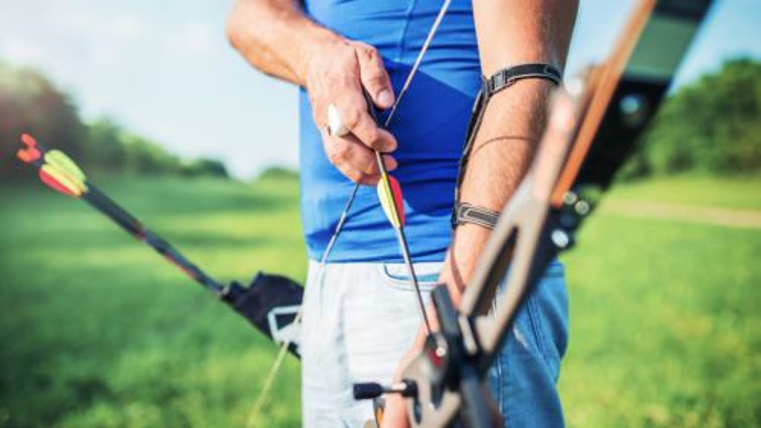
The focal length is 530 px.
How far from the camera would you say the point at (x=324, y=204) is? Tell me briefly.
That's 22 inches.

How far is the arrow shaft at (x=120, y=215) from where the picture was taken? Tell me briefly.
Roughly 29 inches.

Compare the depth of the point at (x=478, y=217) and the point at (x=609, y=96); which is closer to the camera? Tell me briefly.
The point at (x=609, y=96) is closest.

